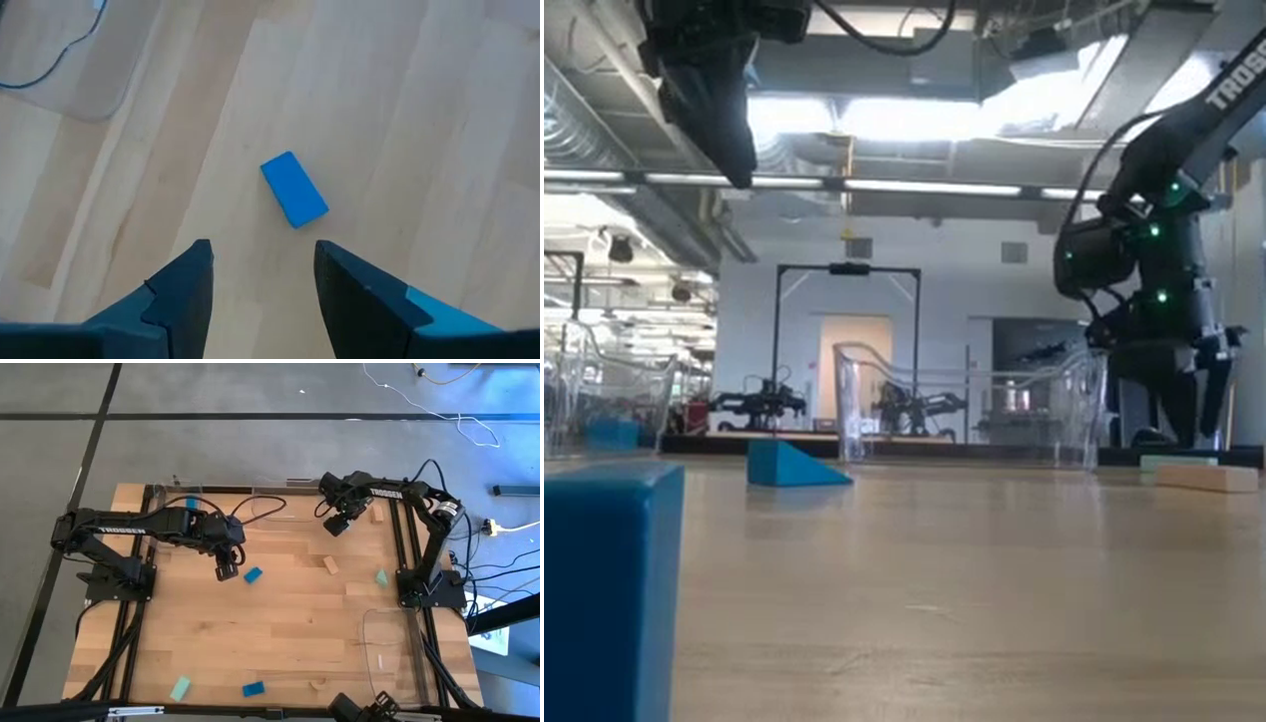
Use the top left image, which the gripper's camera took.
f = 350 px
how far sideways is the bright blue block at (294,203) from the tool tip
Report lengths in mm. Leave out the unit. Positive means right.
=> +42
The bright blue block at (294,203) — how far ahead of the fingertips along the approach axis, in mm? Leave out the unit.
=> 176
